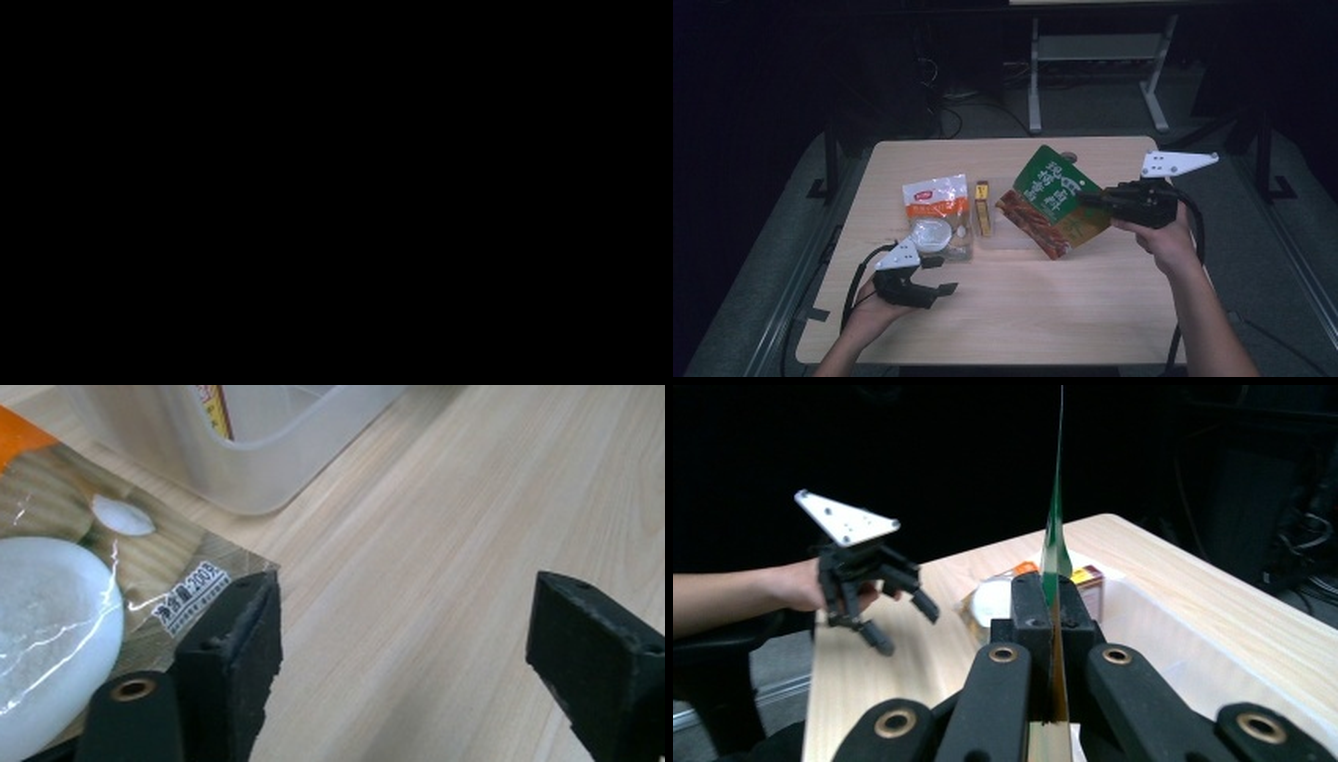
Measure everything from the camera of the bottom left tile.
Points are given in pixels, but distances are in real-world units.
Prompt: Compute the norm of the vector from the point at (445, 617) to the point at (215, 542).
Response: 106 millimeters.

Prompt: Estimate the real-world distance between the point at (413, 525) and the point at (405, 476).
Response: 36 millimeters.

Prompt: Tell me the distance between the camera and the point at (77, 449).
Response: 252 millimeters.

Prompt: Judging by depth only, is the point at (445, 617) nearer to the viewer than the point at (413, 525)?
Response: Yes.

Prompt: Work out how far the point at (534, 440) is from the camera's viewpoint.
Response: 259 millimeters.

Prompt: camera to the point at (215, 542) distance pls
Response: 197 millimeters.

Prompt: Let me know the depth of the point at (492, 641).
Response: 179 millimeters.

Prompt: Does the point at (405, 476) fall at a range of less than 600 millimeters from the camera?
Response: Yes.

